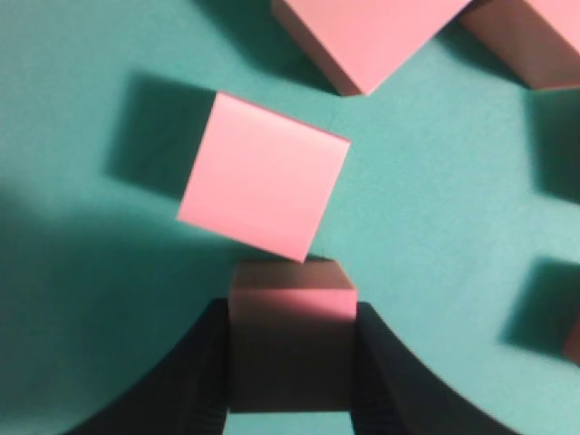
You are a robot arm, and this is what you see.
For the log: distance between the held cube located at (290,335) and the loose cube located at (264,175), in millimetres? about 38 mm
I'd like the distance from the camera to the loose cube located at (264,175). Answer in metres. about 0.10 m
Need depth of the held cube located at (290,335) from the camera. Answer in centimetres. about 10 cm
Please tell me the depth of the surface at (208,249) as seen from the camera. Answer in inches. about 5 in
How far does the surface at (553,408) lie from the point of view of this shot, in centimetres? about 15 cm
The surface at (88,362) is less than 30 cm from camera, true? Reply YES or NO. YES
